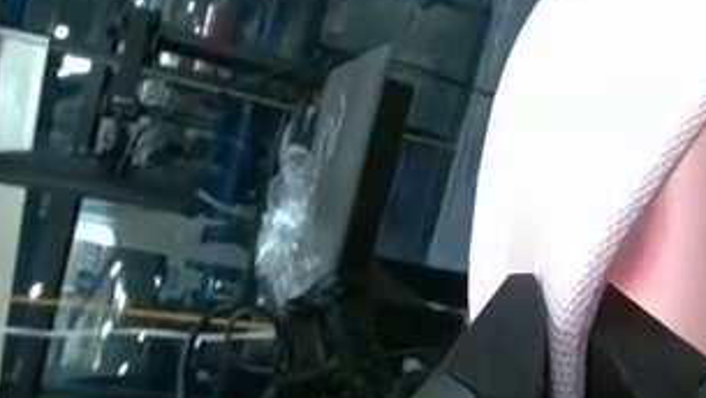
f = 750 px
Is the spot at pixel (350, 139) at a shallower depth than the spot at pixel (434, 239)?
A. Yes
B. No

A.

Tell me the distance between the spot at pixel (197, 109) and the spot at pixel (31, 336).
A. 0.88 metres
B. 1.27 metres
C. 0.43 metres
D. 0.61 metres

B.

Distance of the spot at pixel (33, 107) from the lens?
A. 3.49 metres
B. 2.37 metres
C. 1.61 metres
D. 1.10 metres

A.

At what distance from the camera does the spot at pixel (461, 47) appear?
A. 5.99 metres
B. 3.64 metres
C. 9.88 metres

B.

